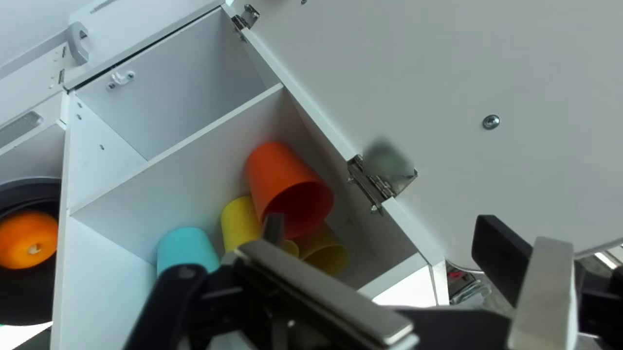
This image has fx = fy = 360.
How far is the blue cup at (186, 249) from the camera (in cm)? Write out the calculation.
Actual size ≈ 5.9 cm
Opposite edges: (157, 252), (213, 248)
Size in pixels = √((213 - 157)² + (252 - 248)²) = 56 px
Distance = focal length · actual size / size in pixels = 360 · 5.9 / 56 = 37.9 cm
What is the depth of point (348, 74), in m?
0.305
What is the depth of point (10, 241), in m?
0.425
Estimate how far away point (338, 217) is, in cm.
41.0
